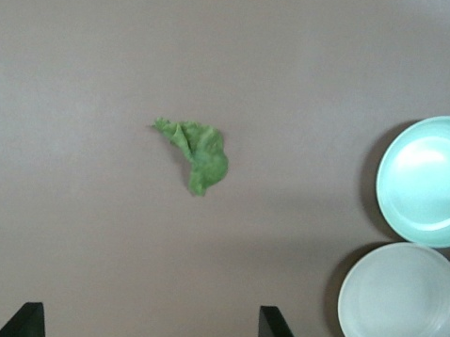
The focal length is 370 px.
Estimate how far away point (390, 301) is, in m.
0.582
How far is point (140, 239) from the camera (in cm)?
57.4
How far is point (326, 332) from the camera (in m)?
0.592
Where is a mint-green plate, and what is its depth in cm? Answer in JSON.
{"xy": [431, 180], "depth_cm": 56.6}
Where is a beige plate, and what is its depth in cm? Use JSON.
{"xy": [401, 305], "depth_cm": 58.2}
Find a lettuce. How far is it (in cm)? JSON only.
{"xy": [199, 153], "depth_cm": 53.1}
